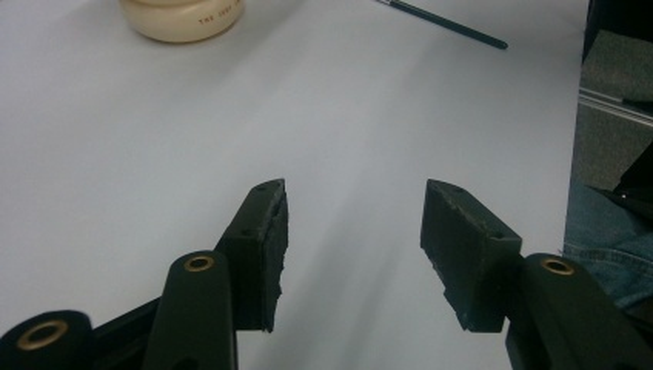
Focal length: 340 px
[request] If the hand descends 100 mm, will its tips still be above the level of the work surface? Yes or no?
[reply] no
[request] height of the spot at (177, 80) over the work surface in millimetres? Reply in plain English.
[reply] Its height is 0 mm.
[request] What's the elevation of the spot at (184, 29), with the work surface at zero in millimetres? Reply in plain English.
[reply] It's 17 mm up.
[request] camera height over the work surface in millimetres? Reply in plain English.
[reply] It's 183 mm up.
